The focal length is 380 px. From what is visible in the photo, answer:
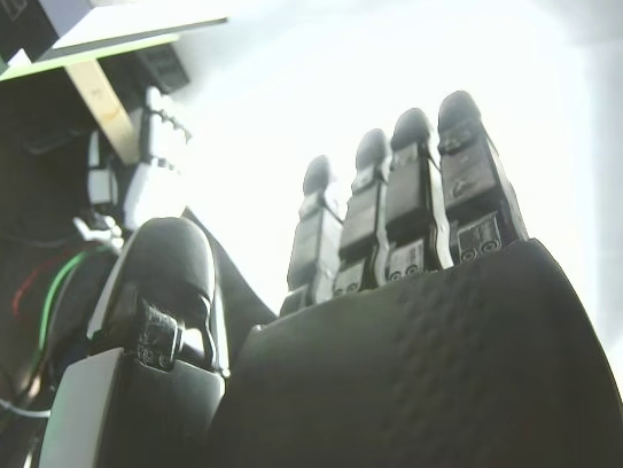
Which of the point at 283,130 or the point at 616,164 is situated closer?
the point at 616,164

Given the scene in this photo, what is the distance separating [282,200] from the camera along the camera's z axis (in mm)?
702

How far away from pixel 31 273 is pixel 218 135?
0.619 metres

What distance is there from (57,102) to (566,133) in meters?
0.696

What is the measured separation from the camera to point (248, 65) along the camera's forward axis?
1.873 ft

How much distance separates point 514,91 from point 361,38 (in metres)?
0.191

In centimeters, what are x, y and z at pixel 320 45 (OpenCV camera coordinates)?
(1.2, -24.7, 50.2)

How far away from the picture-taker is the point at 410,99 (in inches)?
19.18

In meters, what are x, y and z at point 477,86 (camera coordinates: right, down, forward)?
(0.194, -0.172, 0.440)

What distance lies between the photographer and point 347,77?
1.676ft

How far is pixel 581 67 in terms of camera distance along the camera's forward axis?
38.3 centimetres

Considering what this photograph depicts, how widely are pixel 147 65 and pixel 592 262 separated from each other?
2.186ft

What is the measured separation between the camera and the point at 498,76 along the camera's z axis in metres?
0.424

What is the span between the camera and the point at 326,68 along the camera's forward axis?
1.694 feet

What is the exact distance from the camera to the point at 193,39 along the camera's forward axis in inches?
23.17

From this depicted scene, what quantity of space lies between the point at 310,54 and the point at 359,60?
71 mm

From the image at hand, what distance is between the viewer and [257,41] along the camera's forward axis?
1.777 ft

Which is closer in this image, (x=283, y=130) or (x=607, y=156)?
(x=607, y=156)

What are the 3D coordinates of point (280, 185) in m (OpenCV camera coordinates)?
(-0.056, -0.088, 0.684)

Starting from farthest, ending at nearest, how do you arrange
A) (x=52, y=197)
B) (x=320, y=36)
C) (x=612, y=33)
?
(x=52, y=197) → (x=320, y=36) → (x=612, y=33)

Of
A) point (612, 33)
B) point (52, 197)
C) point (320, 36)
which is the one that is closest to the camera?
point (612, 33)

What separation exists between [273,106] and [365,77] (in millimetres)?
159

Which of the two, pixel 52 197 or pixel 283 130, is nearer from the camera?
pixel 283 130
